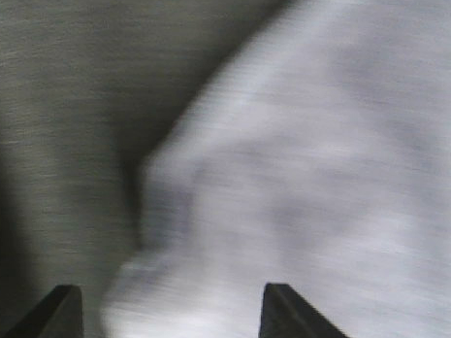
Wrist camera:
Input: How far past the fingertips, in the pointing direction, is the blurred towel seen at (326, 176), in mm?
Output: 50
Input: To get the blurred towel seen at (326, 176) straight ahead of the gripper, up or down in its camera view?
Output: up
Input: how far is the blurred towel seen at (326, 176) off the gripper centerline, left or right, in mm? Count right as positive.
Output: +53
